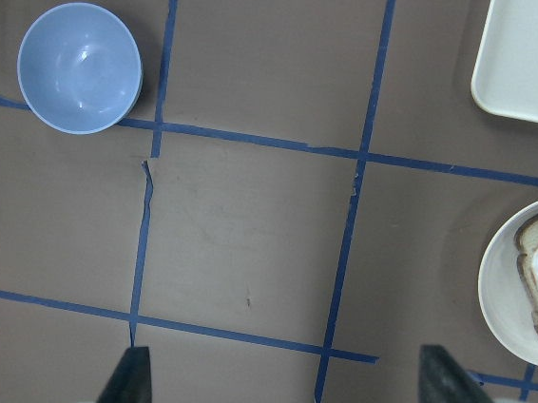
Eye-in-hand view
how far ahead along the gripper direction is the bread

32.7 cm

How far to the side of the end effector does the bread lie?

30.6 cm to the right

